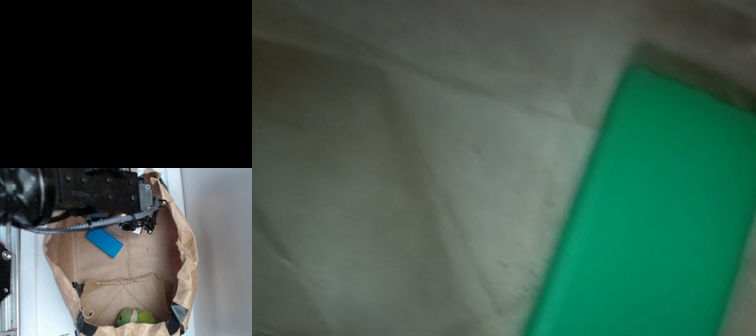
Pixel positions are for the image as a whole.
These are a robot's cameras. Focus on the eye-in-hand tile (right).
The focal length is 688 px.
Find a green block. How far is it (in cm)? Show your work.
Position in the image: (645, 268)
Opposite edges: (562, 238), (728, 302)
Size in pixels = √((728 - 562)² + (302 - 238)²) = 178 px
True size ≈ 3.0 cm
Distance from the camera = focal length × true size / size in pixels = 688 × 3.0 / 178 = 11.6 cm
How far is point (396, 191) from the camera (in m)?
0.128
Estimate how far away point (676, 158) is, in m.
0.120
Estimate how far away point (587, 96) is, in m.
0.134
